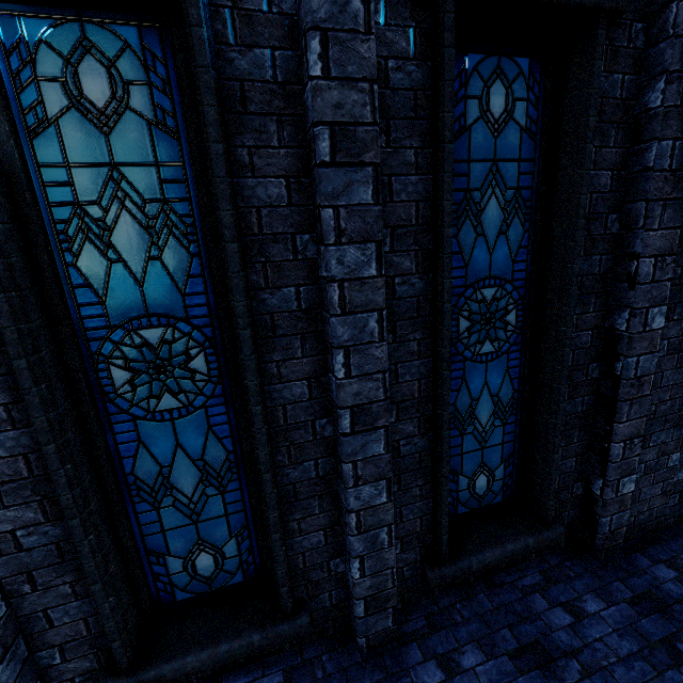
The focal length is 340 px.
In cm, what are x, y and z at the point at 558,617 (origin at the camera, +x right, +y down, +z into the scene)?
(225, 285, 353)

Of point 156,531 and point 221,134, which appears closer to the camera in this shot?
point 221,134

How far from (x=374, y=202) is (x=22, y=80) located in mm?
2255

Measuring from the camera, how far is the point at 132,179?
7.67ft

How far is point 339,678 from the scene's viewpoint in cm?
317

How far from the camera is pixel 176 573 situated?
314 centimetres

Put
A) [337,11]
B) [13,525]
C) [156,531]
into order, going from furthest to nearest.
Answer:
[156,531], [13,525], [337,11]

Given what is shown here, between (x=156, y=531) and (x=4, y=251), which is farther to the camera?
(x=156, y=531)

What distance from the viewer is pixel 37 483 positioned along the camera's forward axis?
2406 millimetres

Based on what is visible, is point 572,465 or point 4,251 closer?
point 4,251

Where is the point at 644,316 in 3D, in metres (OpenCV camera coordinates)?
(2.94, -0.24, 3.32)

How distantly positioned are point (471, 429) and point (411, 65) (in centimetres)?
332

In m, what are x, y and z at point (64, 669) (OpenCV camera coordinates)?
(-2.27, 2.69, 2.80)

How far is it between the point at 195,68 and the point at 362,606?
14.4 ft

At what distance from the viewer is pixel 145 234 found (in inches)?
95.8

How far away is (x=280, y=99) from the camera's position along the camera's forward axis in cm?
226

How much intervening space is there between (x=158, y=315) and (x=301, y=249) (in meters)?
1.19

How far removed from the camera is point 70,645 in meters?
2.76

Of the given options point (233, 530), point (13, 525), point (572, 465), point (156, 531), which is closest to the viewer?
point (13, 525)

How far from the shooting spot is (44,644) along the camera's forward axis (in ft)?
8.85

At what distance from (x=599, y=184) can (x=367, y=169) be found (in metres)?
2.38

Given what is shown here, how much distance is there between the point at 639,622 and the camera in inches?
135

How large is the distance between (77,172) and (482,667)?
5.22 meters
